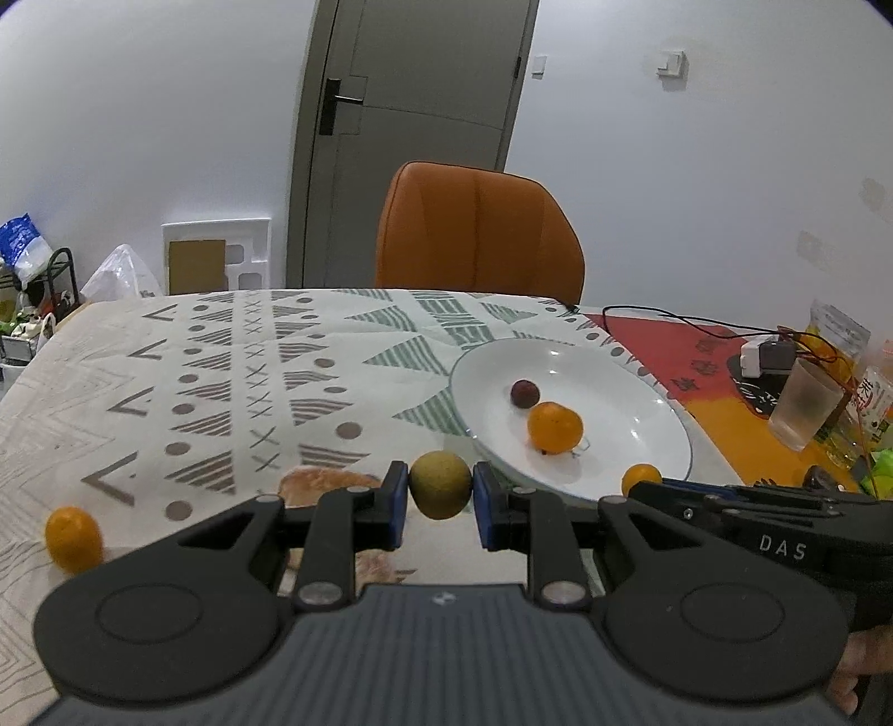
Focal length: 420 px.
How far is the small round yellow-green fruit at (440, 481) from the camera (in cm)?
14.6
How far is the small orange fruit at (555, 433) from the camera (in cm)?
32.3
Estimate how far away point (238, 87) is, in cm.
114.6
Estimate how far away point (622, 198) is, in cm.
110.9
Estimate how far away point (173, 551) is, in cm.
6.1
